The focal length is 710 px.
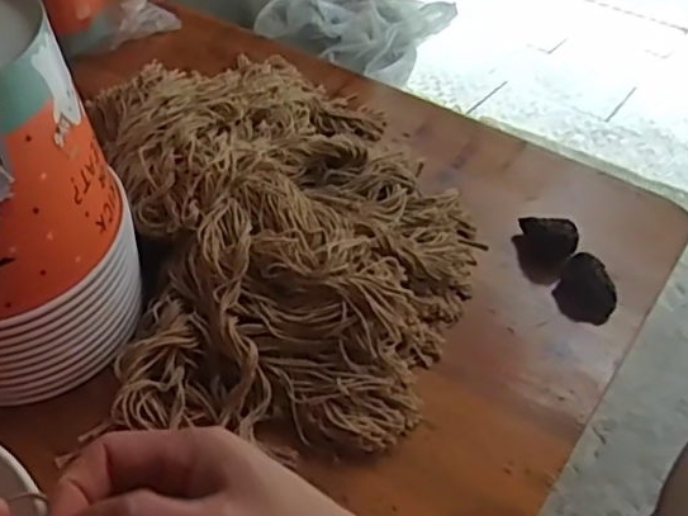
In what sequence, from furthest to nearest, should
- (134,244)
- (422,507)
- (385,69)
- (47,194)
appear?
1. (385,69)
2. (134,244)
3. (422,507)
4. (47,194)

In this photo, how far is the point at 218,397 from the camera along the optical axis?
429 mm

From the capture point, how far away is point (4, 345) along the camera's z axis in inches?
15.39

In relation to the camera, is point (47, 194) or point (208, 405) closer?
point (47, 194)

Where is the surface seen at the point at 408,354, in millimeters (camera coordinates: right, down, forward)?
(39, 63, 468)

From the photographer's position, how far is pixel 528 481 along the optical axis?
42.8 centimetres

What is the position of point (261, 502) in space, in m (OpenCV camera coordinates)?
(-0.030, 0.088, 0.252)

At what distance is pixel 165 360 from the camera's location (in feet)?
1.413

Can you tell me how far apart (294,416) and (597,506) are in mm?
874

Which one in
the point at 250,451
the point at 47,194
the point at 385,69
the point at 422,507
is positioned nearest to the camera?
the point at 250,451

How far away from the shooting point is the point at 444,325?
49.5cm

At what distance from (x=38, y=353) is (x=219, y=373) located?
110 millimetres

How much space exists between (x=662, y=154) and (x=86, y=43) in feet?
5.122

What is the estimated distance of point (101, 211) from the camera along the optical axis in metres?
0.401

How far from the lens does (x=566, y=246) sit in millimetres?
527

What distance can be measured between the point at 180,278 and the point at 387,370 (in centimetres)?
14.7

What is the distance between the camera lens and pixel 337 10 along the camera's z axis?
123.4 cm

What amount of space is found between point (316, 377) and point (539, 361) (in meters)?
0.154

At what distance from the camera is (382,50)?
4.173 ft

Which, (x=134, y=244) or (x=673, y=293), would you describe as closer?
(x=134, y=244)

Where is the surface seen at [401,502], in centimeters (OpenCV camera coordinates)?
(3.1, 14.0, 41.0)

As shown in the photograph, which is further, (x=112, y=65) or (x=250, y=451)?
(x=112, y=65)

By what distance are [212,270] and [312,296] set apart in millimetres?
66
